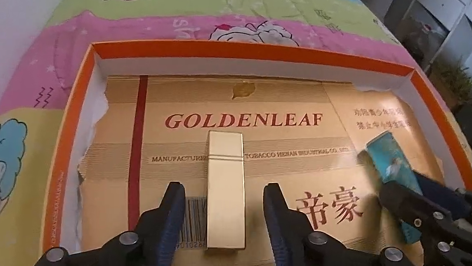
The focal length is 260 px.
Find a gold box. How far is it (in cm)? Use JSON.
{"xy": [226, 192], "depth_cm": 11.5}
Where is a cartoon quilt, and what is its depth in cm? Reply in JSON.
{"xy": [156, 5], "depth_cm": 25.7}
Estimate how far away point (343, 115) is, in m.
0.191
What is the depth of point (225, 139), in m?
0.130
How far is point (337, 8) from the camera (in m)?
0.340
